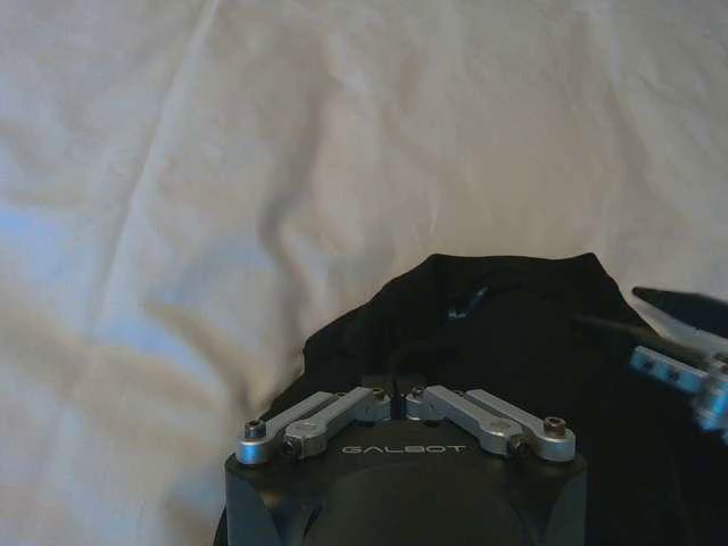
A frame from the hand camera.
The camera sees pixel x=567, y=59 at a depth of 44.3 centimetres.
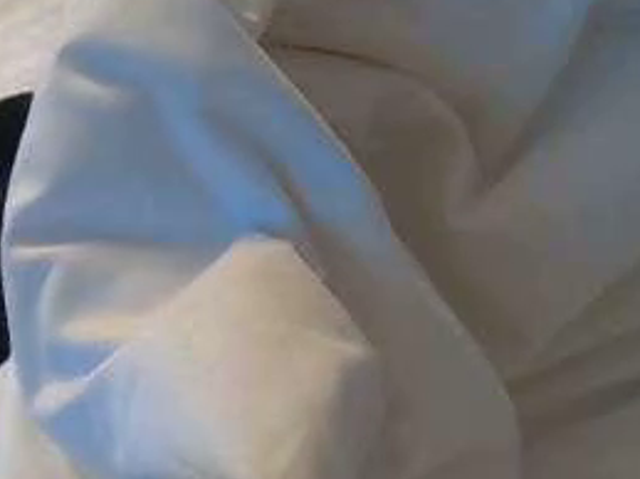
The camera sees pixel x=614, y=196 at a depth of 34.1 centimetres.
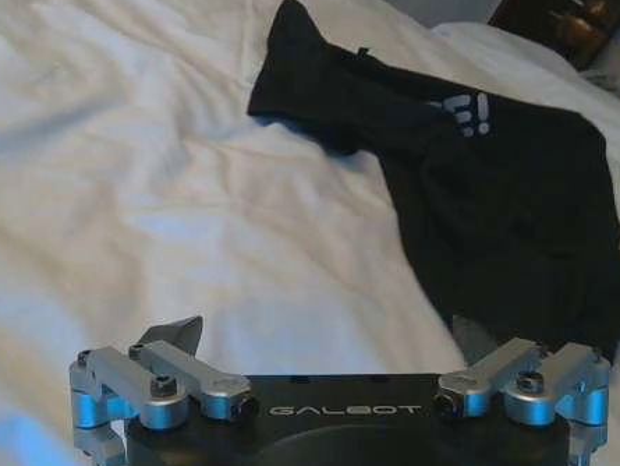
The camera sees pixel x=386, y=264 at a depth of 38.5 centimetres.
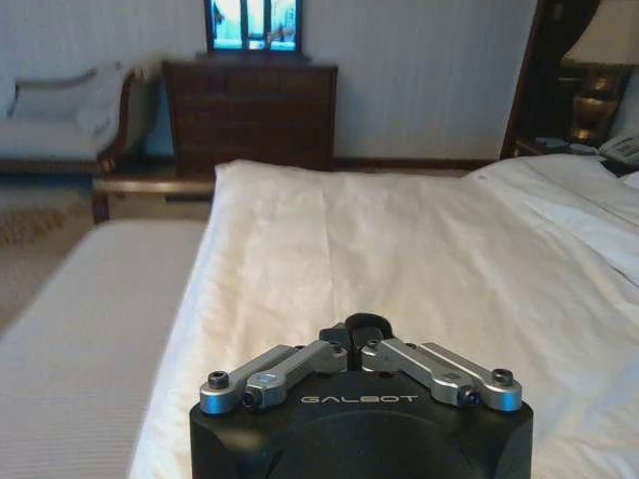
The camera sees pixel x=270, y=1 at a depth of 304.1 centimetres.
